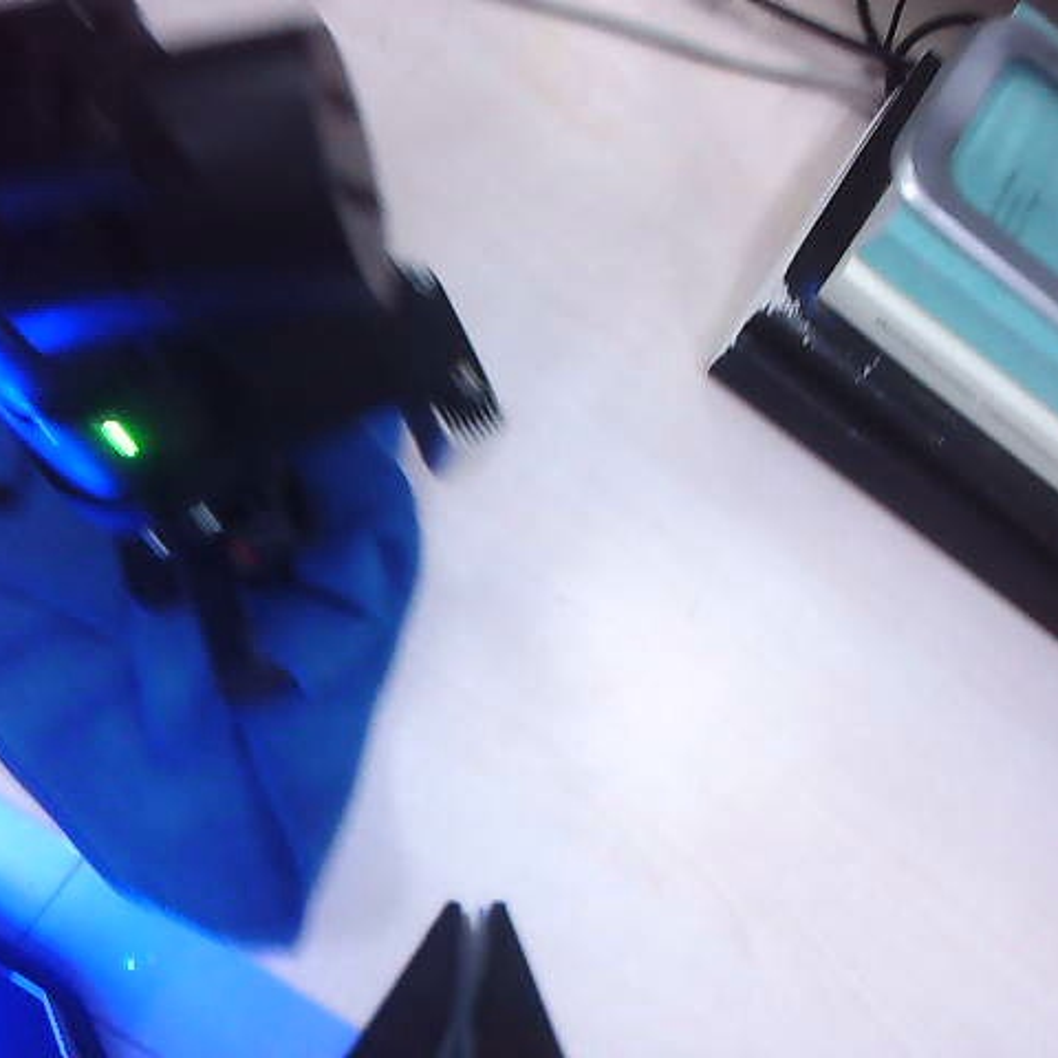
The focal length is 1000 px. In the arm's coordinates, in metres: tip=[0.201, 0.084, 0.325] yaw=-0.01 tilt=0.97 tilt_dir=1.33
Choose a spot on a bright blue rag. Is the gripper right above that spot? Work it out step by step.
Bright blue rag: pixel (203, 803)
Spot straight below the gripper: (283, 924)
Offset right in the picture: about -0.032 m
Offset up in the picture: about 0.040 m
Picture right, in the arm's axes = (cos(yaw), sin(yaw)) = (cos(-0.01), sin(-0.01)) = (1.000, -0.010)
Picture up, in the arm's axes = (-sin(yaw), cos(yaw)) = (0.010, 1.000)
Move = offset right * picture right + offset up * picture up = -0.032 * (1.000, -0.010) + 0.040 * (0.010, 1.000) = (-0.032, 0.040) m
Goal = tip + move = (0.201, 0.084) + (-0.032, 0.040) = (0.169, 0.124) m
Length of the move = sqrt((-0.032)^2 + 0.040^2) = 0.051 m
Lined up (within 0.02 m)? 0.051 >= 0.02, so no
